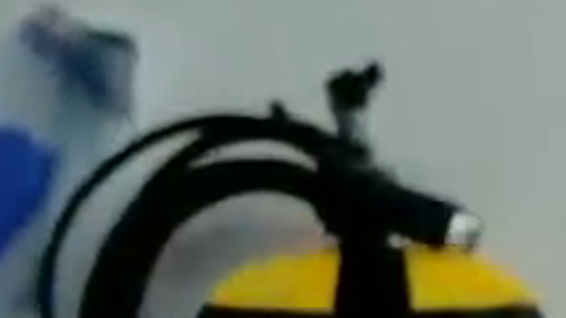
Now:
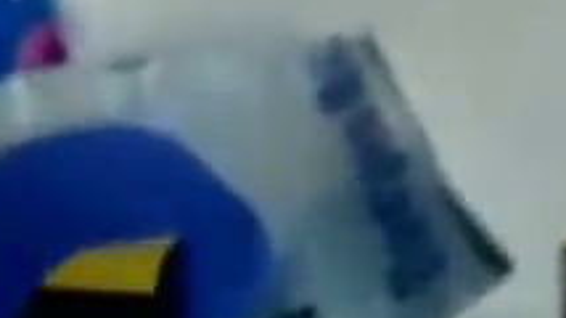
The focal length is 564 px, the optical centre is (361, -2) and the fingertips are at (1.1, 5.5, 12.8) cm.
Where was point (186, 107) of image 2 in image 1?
out of view
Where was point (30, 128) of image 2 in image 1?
out of view
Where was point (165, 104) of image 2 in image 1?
out of view
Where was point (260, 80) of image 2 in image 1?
[1, 67]
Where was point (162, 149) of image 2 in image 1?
out of view
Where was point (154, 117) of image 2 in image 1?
out of view
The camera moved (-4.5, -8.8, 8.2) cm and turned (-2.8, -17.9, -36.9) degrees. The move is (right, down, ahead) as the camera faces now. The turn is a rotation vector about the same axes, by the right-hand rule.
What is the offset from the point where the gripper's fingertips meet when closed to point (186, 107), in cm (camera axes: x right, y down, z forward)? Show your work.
Match in image 1: out of view, so can't triangulate
Estimated depth ≈ 17.0 cm
Right of the camera ≈ -5.5 cm
Down from the camera ≈ 3.4 cm
From the fingertips = (right, down, depth) − fingertips = (-5.5, 3.4, 17.0) − (1.1, 5.5, 12.8) = (-6.6, -2.1, 4.2) cm
Between the fingers? no
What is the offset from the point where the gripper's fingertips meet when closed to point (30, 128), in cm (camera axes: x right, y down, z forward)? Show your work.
Match in image 1: out of view, so can't triangulate
Estimated depth ≈ 15.9 cm
Right of the camera ≈ -10.9 cm
Down from the camera ≈ 4.3 cm
From the fingertips = (right, down, depth) − fingertips = (-10.9, 4.3, 15.9) − (1.1, 5.5, 12.8) = (-12.0, -1.2, 3.1) cm
Between the fingers? no
